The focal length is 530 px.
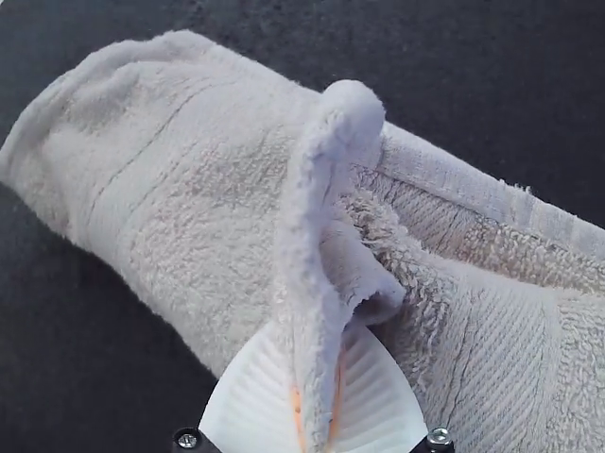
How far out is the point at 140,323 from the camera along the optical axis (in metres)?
0.203

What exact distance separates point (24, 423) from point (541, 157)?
10.44 inches

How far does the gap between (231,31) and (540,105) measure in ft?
0.478

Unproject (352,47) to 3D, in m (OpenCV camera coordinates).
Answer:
(0.018, -0.080, 0.207)

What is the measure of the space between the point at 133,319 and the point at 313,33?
14.6 cm

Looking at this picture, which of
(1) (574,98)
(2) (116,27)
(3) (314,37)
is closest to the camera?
(1) (574,98)

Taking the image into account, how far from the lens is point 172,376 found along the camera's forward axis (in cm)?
19.1

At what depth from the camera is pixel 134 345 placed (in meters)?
0.201

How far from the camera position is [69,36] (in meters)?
0.282

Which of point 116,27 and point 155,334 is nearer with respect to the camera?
point 155,334

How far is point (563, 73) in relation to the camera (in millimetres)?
176

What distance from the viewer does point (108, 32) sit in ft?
0.872

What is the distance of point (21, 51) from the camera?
302mm

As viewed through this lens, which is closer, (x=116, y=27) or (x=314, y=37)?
(x=314, y=37)

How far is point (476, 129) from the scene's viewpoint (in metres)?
0.181

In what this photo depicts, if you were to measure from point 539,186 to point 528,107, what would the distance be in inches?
1.32

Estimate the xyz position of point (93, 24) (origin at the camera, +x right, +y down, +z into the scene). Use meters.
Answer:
(-0.136, -0.135, 0.275)

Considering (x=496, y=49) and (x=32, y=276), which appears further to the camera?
(x=32, y=276)

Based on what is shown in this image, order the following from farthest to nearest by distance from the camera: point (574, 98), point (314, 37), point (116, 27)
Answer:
point (116, 27), point (314, 37), point (574, 98)

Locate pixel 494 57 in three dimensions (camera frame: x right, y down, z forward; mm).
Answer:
(75, -74, 187)

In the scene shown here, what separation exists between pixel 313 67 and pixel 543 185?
0.106 meters

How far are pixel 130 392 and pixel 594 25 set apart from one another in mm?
255

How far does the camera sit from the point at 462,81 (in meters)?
0.189
